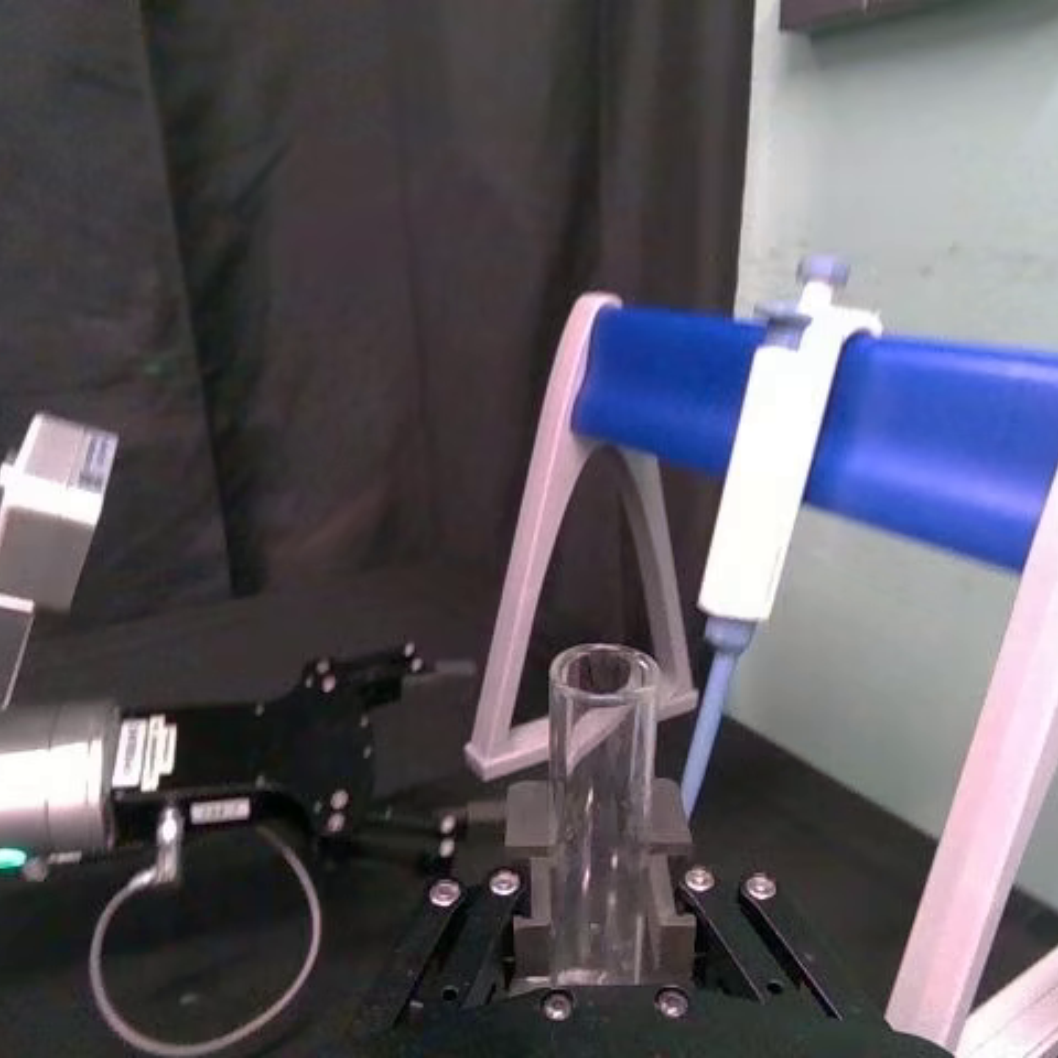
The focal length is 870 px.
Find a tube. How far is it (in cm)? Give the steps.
Pixel: (596, 671)
Edge pixels: (555, 813), (649, 816)
Apparent span = sqrt((649 - 555)^2 + (816 - 813)^2) = 94 px
Physical span ≈ 1.5 cm
Depth = focal length * physical span / apparent span = 870 * 1.5 / 94 = 13.9 cm
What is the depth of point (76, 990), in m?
0.37
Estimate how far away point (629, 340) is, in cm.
44.4
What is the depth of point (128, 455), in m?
0.69
